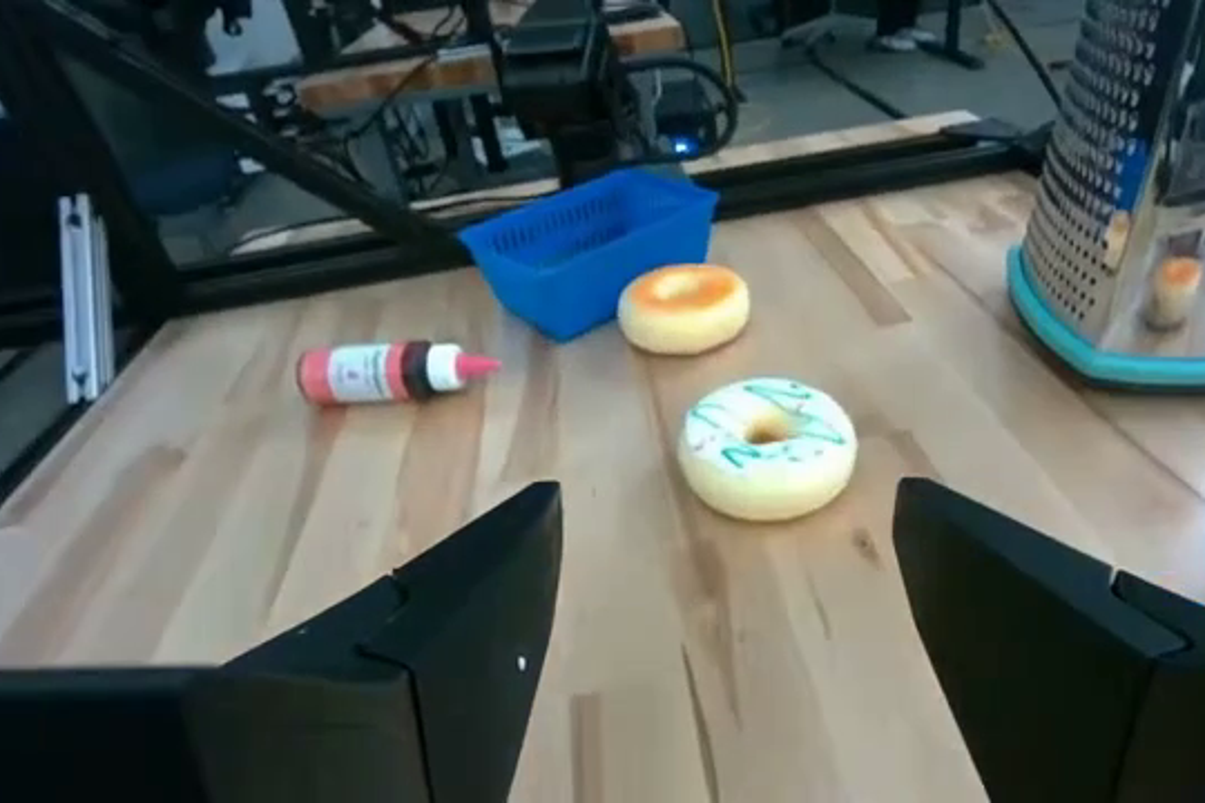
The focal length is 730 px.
Does a push to the right in the image carry the pink-tipped bottle at [380, 371] away from or toward the plain glazed donut at [683, 313]?
a: toward
b: away from
a
Does the pink-tipped bottle at [380, 371] lie within pixel columns width / 2 to width?
a: yes
b: no
b
If the photo is cropped starting at the upper edge, would the white-iced donut at [766, 449] be removed before the plain glazed donut at [683, 313]?
a: no
b: yes
a
